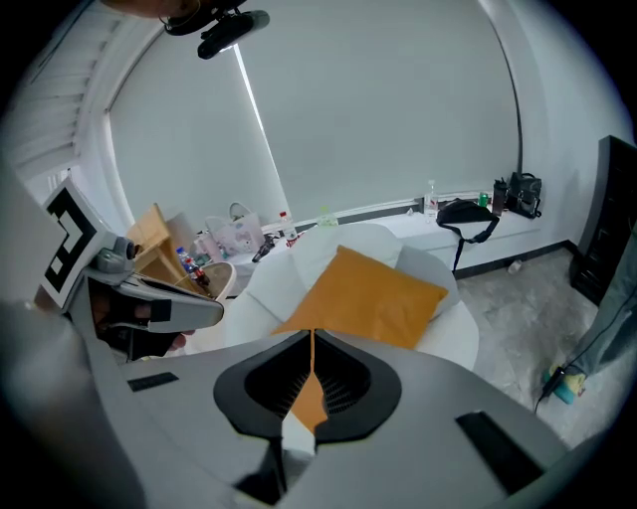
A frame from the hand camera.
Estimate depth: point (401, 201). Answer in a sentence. In camera coordinates, point (401, 201) has a depth of 772 millimeters.
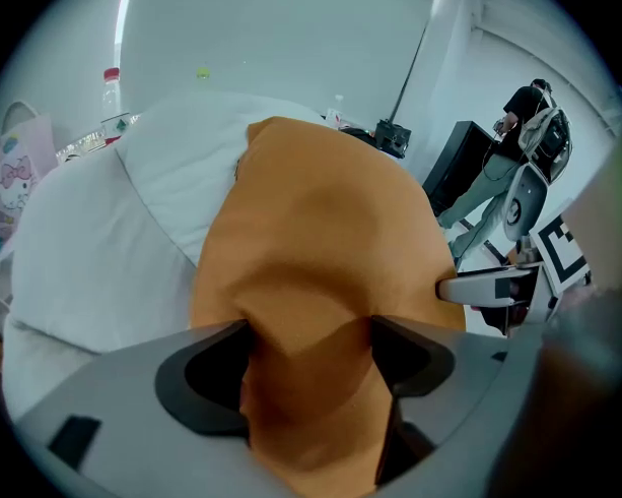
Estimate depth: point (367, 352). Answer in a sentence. In camera coordinates, point (367, 352) has a depth of 109 millimeters.
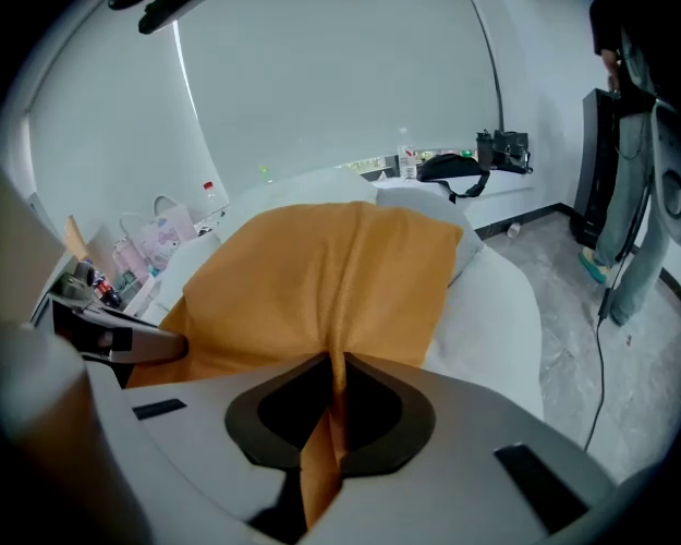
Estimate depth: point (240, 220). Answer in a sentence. In camera coordinates, point (240, 220) has a depth of 387 millimeters.
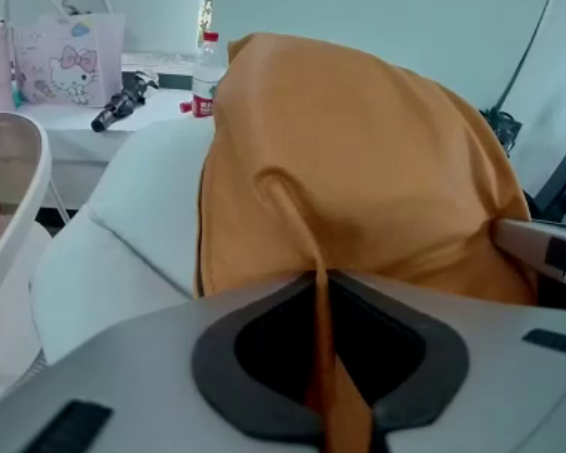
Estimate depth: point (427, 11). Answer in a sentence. In camera coordinates, point (427, 11) has a depth of 449 millimeters.
